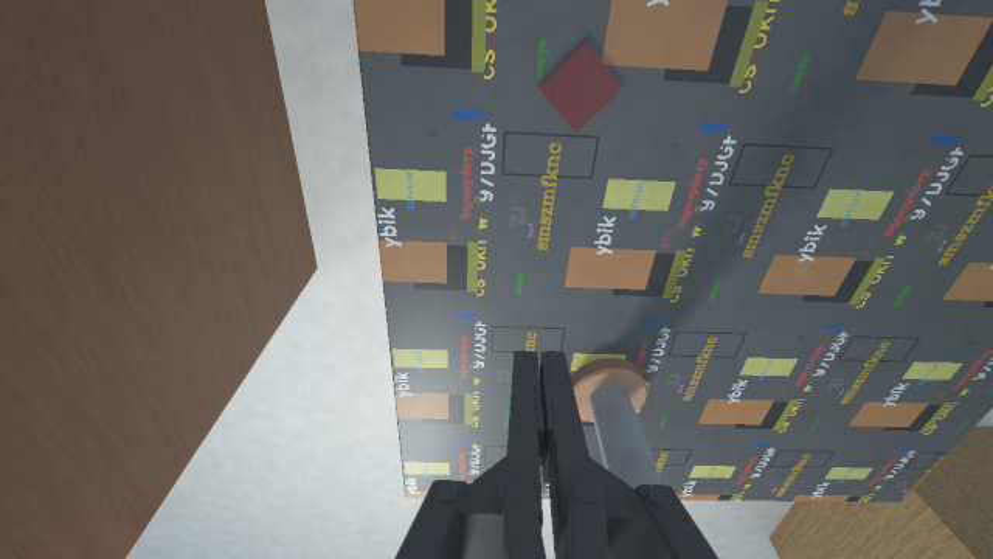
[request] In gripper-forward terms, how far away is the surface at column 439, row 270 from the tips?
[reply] 25.3 cm
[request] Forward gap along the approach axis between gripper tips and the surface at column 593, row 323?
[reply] 26.0 cm
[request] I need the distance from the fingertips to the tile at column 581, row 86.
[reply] 26.6 cm
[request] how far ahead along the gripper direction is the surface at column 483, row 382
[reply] 25.2 cm
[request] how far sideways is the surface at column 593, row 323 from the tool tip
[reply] 8.3 cm to the right
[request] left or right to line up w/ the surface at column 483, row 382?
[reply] Left
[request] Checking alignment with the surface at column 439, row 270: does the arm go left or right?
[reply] Left
